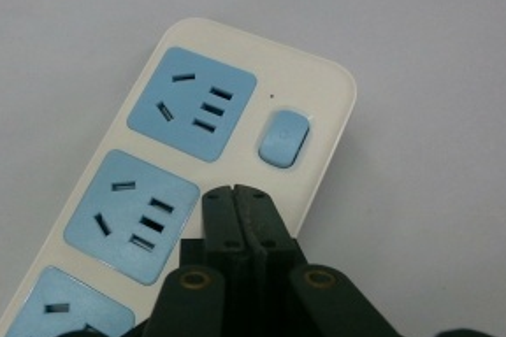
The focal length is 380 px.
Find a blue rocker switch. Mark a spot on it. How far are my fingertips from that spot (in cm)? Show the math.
Where the fingertips would meet: pixel (234, 216), depth ≈ 11.4 cm
Blue rocker switch: pixel (283, 137), depth ≈ 11.8 cm
Forward = object depth - fingertip depth = 11.8 - 11.4 = 0.4 cm
Right of the fingertips ≈ 1.6 cm
Down from the fingertips ≈ -2.4 cm
Distance = √(forward² + right² + down²) = √(0.4² + 1.6² + (-2.4)²) = 2.9 cm
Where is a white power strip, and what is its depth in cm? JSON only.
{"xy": [199, 192], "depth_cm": 11.8}
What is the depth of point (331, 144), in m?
0.12
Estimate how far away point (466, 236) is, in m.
0.13
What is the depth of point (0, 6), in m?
0.19
